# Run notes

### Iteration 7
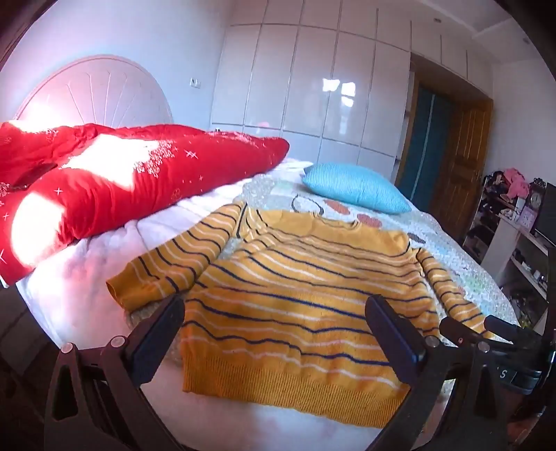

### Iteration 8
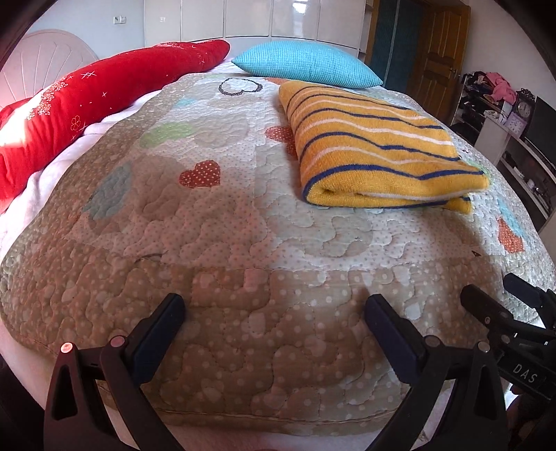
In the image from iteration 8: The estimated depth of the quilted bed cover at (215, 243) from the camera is 5.4 in.
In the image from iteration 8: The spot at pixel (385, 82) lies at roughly 89.0 in from the camera.
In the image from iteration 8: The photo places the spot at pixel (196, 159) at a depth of 8.0 in.
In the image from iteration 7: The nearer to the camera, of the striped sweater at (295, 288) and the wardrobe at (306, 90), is the striped sweater.
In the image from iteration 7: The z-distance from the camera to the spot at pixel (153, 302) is 9.5 in.
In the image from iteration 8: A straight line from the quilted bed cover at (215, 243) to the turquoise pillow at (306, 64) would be 23.2 in long.
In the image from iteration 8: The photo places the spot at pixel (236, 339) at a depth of 3.8 in.
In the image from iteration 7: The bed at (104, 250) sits 13.0 in from the camera.
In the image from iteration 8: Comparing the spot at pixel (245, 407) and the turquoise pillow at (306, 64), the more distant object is the turquoise pillow at (306, 64).
